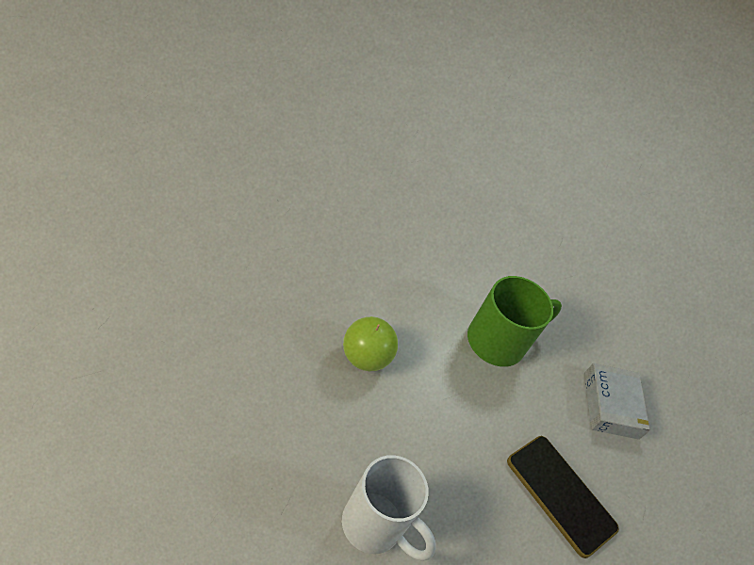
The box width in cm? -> 7.7 centimetres
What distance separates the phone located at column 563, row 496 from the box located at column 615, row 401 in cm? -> 16.1 centimetres
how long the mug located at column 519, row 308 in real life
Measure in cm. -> 12.5 centimetres
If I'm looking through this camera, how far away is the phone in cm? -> 85.4 centimetres
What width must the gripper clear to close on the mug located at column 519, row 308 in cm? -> 8.3 centimetres
